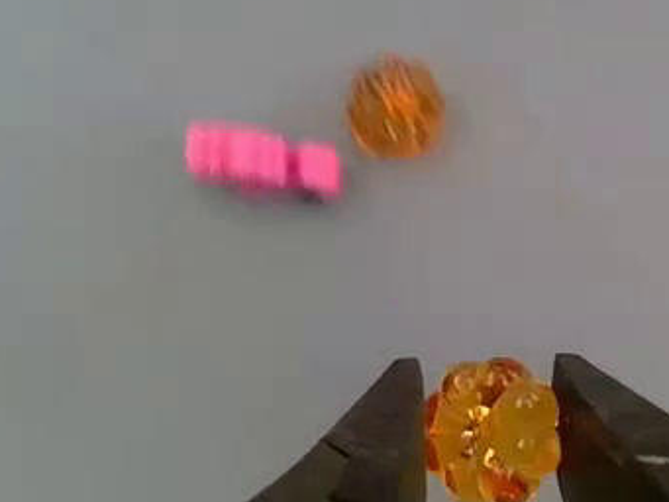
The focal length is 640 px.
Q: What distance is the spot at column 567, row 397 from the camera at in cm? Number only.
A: 8.7
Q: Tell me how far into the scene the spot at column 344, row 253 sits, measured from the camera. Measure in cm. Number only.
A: 16.0
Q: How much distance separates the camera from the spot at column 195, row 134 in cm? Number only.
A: 15.1
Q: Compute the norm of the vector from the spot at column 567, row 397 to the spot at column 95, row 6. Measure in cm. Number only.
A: 14.7
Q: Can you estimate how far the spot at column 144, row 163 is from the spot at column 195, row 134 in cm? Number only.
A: 2.0
